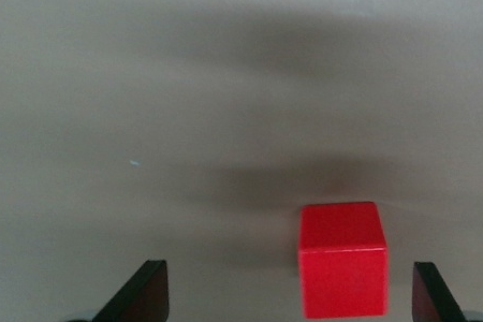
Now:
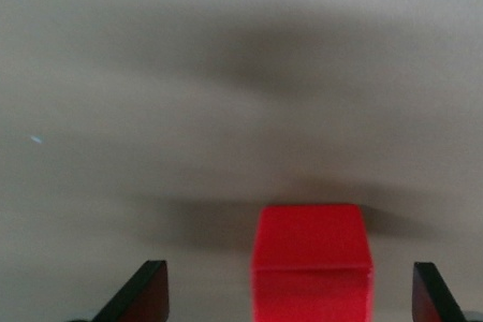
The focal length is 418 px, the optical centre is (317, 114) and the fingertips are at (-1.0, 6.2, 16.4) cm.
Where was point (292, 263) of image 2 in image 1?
[327, 245]
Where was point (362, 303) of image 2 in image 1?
[380, 274]
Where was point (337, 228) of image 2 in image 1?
[359, 218]
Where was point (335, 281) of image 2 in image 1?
[359, 260]
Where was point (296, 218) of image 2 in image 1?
[327, 212]
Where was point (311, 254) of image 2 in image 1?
[341, 239]
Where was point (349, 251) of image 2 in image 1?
[369, 237]
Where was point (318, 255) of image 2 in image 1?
[345, 239]
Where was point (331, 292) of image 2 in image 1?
[357, 268]
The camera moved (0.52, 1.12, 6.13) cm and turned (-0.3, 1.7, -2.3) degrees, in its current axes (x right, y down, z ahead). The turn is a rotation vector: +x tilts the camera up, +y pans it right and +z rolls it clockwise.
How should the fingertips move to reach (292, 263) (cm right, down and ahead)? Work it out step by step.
In image 1: (327, 245)
Lens distortion: small
Without the rotation = (327, 245) rotated by (0.3, -1.7, 2.3) degrees = (309, 243)
Shift in y = 243 − 263 = -20 px
Pixels from centre = 243 − 114 = 129 px
Depth = (focal length × move down − pixels from centre × move ahead) ÷ shift = (418 × 1.12 − 129 × 6.13) ÷ (-20) = (468.16 − 790.77) ÷ (-20) = -322.61 ÷ (-20) = 16.1 cm
Right of the camera = (x − centre x) × depth ÷ focal length = (292 − 317) × 16.1 ÷ 418 = -1.0 cm
Down from the camera = (y − centre y) × depth ÷ focal length = (263 − 114) × 16.1 ÷ 418 = 5.7 cm
Offset = (right, down, depth) − fingertips = (-1.0, 5.7, 16.1) − (-1.0, 6.2, 16.4) = (0.0, -0.5, -0.3) cm
Between the fingers? yes
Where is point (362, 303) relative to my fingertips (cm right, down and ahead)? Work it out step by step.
In image 1: (380, 274)
Lens distortion: small
Without the rotation = (380, 274) rotated by (0.3, -1.7, 2.3) degrees = (361, 273)
Shift in y = 273 − 303 = -30 px
Pixels from centre = 273 − 114 = 159 px
Depth = (focal length × move down − pixels from centre × move ahead) ÷ shift = (418 × 1.12 − 159 × 6.13) ÷ (-30) = (468.16 − 974.67) ÷ (-30) = -506.51 ÷ (-30) = 16.9 cm
Right of the camera = (x − centre x) × depth ÷ focal length = (362 − 317) × 16.9 ÷ 418 = 1.8 cm
Down from the camera = (y − centre y) × depth ÷ focal length = (303 − 114) × 16.9 ÷ 418 = 7.6 cm
Offset = (right, down, depth) − fingertips = (1.8, 7.6, 16.9) − (-1.0, 6.2, 16.4) = (2.8, 1.4, 0.5) cm
Between the fingers? maybe
